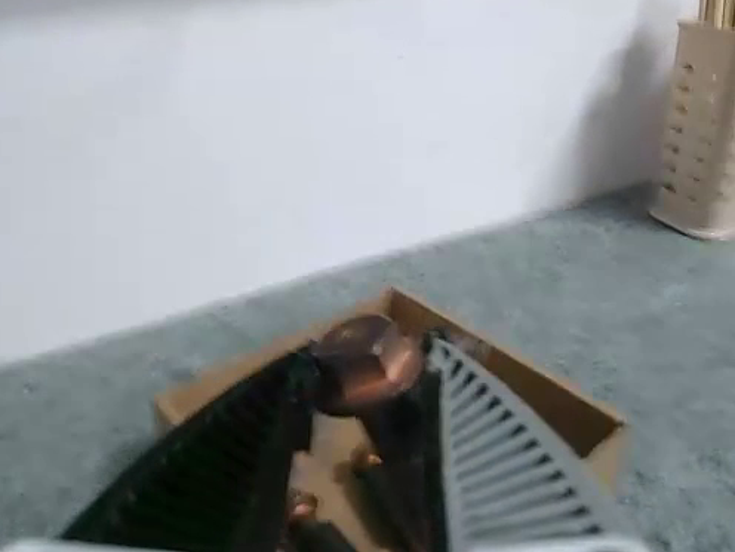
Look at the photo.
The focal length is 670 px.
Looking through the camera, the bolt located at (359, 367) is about 11.1 cm away.
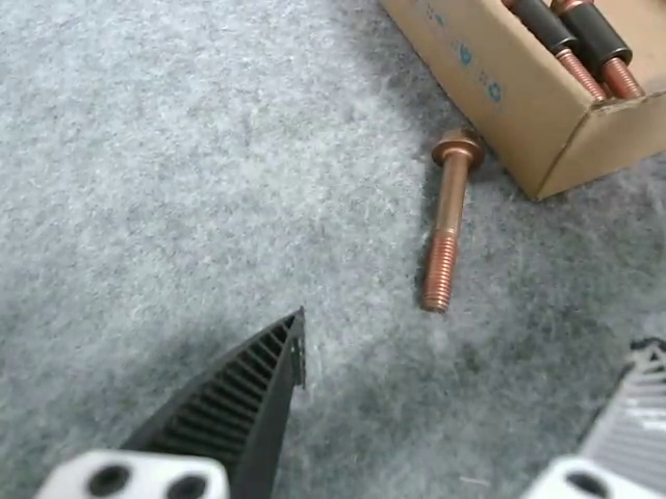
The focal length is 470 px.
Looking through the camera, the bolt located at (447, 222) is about 17.6 cm away.
